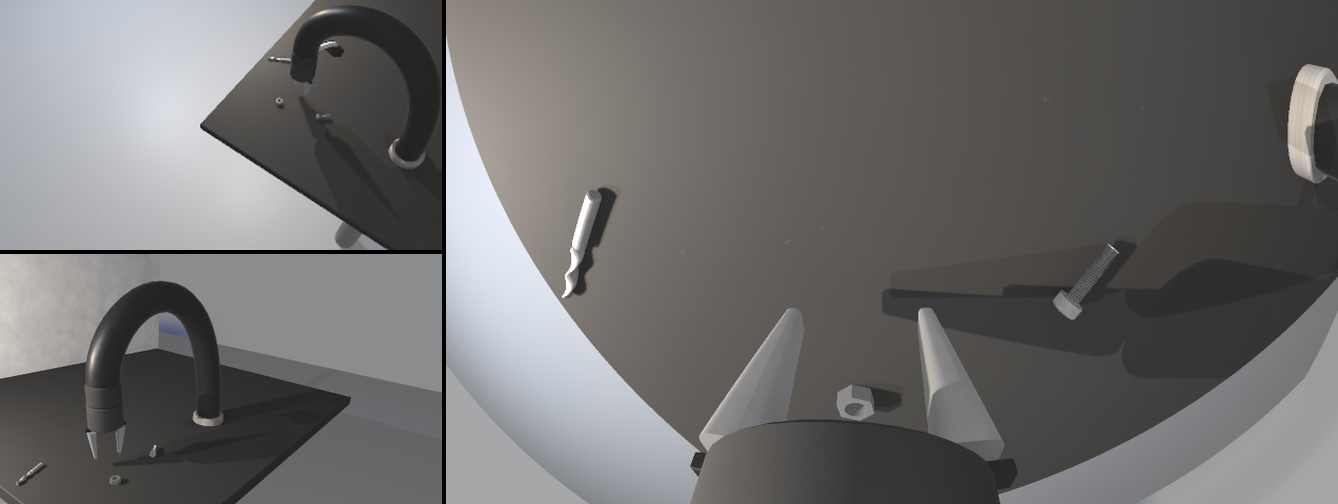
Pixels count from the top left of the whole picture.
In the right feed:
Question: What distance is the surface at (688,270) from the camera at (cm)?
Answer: 15.3 centimetres

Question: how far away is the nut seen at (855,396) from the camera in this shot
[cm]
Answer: 18.4 centimetres

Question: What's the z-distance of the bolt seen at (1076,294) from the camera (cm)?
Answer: 16.0 centimetres

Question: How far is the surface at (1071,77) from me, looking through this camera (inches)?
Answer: 4.8 inches

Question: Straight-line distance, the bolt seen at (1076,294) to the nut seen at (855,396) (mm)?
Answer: 127 millimetres

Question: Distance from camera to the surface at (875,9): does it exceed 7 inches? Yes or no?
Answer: no

